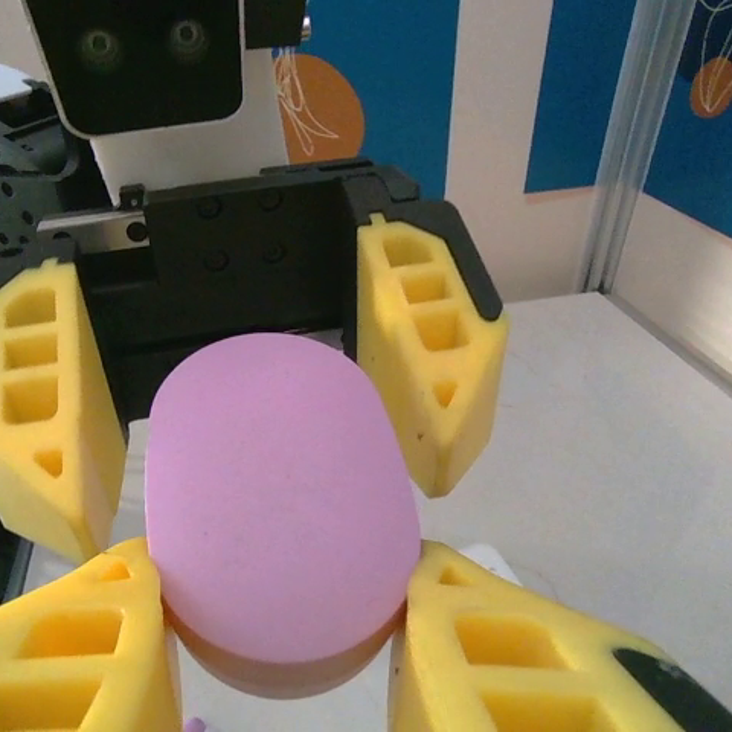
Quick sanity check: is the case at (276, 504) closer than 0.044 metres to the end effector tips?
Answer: Yes.
